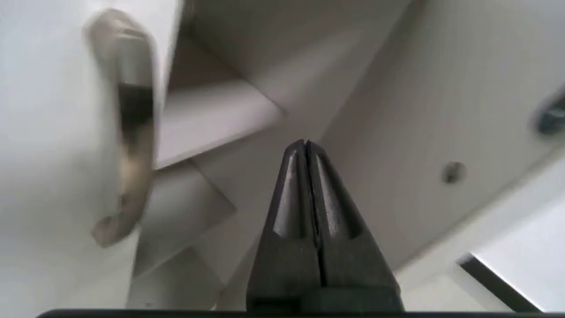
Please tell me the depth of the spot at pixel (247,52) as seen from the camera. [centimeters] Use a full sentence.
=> The spot at pixel (247,52) lies at roughly 34.1 cm from the camera.
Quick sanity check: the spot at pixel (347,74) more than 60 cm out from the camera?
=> no
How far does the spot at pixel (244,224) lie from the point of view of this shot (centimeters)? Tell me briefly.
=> The depth of the spot at pixel (244,224) is 47.1 cm.
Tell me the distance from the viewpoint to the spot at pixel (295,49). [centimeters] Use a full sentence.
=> The picture puts the spot at pixel (295,49) at a depth of 30.8 cm.
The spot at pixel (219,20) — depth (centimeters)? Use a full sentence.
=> From the viewpoint of this photo, the spot at pixel (219,20) is 34.3 cm away.
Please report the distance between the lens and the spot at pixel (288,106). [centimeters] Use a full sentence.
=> The camera sees the spot at pixel (288,106) at a depth of 33.8 cm.
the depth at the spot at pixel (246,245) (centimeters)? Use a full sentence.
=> From the lens, the spot at pixel (246,245) is about 48.9 cm away.
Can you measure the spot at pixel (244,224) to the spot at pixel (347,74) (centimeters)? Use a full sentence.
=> The Euclidean distance from the spot at pixel (244,224) to the spot at pixel (347,74) measures 29.2 cm.
